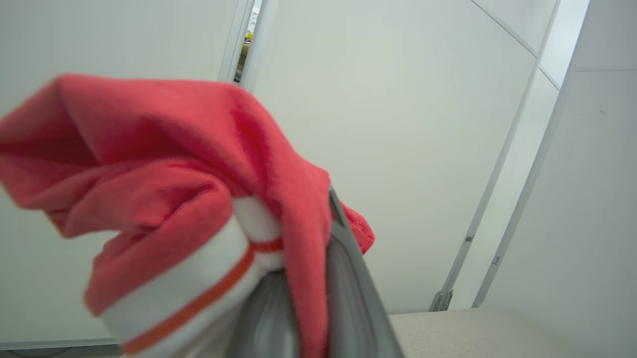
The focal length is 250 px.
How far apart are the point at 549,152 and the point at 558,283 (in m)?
0.486

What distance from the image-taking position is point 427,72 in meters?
0.729

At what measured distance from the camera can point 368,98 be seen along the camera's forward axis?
0.678 m

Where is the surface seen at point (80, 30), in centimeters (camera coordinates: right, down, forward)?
(-41.8, -25.9, 40.3)

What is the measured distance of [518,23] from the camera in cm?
83.1

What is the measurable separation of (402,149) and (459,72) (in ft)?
1.041

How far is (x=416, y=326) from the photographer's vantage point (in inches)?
20.43

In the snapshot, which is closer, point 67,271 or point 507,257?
point 67,271

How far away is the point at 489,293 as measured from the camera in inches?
40.56

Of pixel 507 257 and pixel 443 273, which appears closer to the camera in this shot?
pixel 507 257

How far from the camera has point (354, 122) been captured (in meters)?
0.684

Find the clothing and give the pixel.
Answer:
(164, 189)

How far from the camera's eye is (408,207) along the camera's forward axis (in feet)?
2.900

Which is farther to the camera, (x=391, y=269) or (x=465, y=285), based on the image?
(x=465, y=285)

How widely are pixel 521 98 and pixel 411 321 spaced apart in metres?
0.999

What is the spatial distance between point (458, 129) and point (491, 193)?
430 mm

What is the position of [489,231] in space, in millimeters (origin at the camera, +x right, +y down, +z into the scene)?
(775, 249, 1077)

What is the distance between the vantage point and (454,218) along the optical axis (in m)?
1.027
